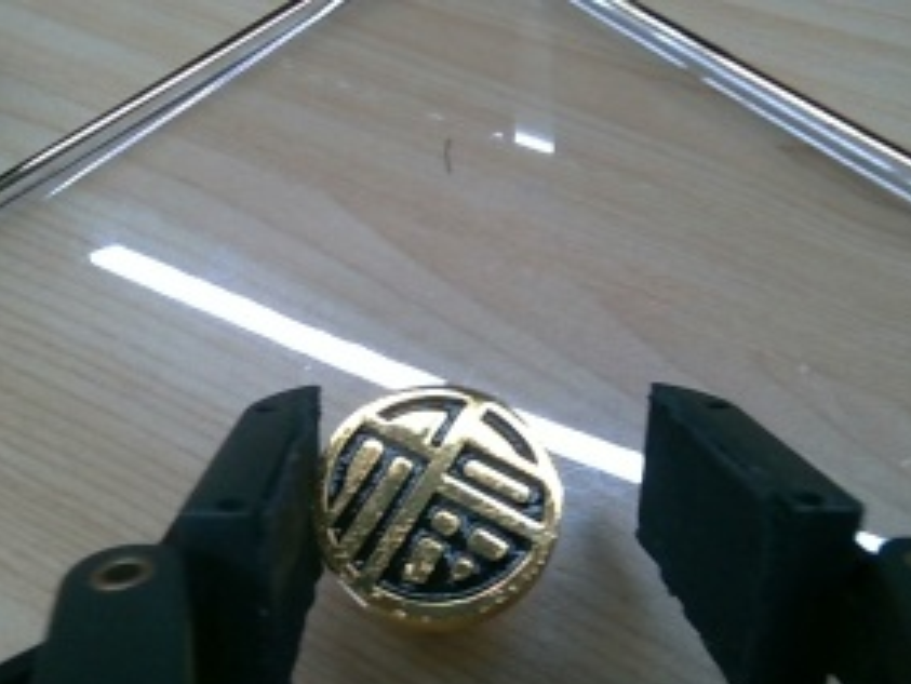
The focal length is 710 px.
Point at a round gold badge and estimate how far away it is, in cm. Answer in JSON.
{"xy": [442, 494], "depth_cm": 9.0}
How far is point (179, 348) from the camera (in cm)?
13.8
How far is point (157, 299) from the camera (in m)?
0.14
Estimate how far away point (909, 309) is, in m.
0.14
